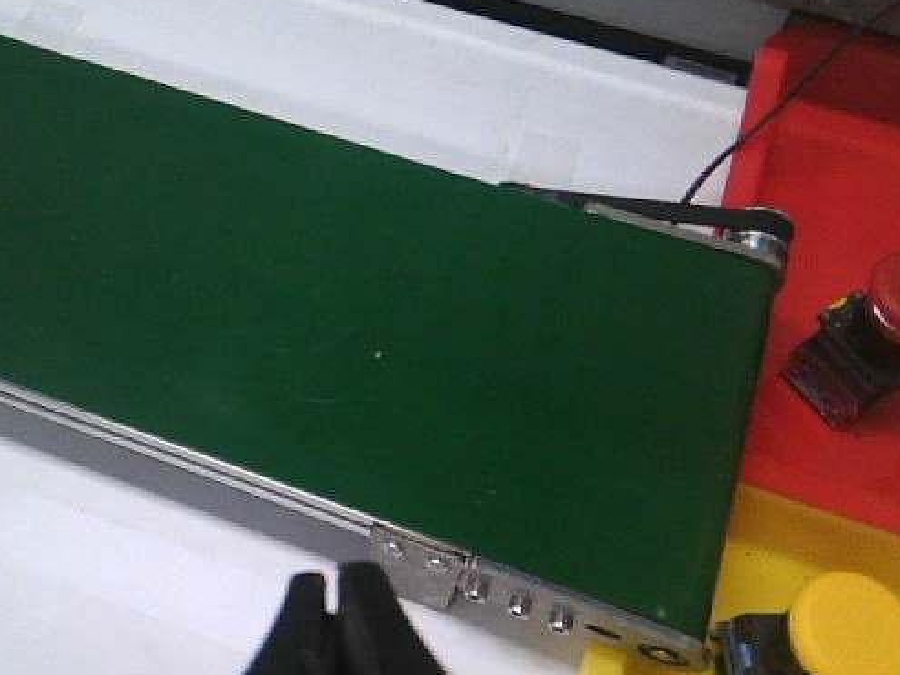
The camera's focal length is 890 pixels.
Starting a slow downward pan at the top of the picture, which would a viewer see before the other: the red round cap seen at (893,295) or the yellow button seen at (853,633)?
the red round cap
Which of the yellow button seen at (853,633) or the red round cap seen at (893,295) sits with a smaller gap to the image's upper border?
the red round cap
